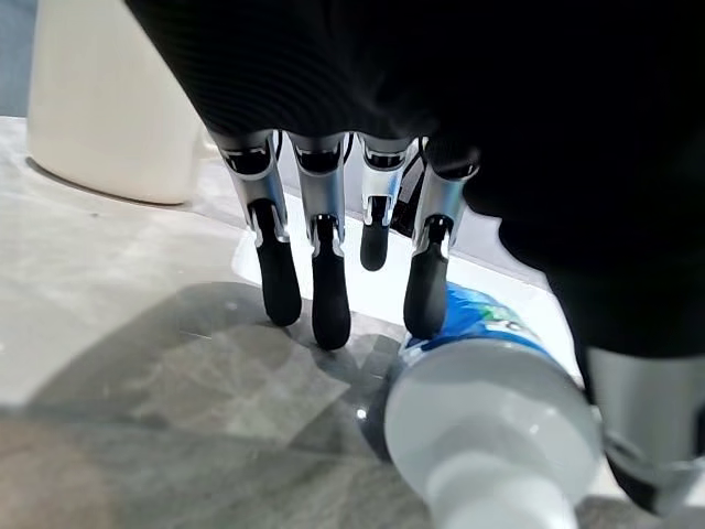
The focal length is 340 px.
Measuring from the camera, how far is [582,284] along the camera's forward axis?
7.0 centimetres

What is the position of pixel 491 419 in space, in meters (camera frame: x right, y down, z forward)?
(0.036, 0.036, 0.092)

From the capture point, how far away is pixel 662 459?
94 millimetres

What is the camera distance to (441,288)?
126 mm

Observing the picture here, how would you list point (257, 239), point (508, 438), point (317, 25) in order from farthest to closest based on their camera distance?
1. point (257, 239)
2. point (508, 438)
3. point (317, 25)

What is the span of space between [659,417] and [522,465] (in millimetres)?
38

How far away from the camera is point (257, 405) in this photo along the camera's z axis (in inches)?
4.59

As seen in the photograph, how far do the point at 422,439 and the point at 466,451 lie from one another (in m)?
0.013

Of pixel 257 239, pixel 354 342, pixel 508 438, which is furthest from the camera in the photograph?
pixel 354 342

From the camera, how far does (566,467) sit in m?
0.088

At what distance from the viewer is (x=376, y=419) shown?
13.0 cm

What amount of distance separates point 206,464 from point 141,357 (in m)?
0.045

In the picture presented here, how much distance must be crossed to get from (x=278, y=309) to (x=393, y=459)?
0.070 meters

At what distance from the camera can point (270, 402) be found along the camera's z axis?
0.119 meters

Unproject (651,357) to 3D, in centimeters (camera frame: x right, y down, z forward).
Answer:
(6.5, 1.6, 7.7)

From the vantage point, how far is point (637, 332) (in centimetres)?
7.2

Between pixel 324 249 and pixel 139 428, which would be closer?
pixel 139 428

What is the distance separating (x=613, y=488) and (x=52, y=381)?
20.9cm

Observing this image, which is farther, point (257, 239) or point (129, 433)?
point (257, 239)

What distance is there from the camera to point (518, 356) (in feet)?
0.318

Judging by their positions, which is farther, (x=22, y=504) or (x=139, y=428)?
(x=139, y=428)

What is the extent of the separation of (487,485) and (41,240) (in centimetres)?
19.2

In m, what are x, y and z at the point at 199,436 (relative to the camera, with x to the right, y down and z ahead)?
(-0.046, 0.044, 0.100)
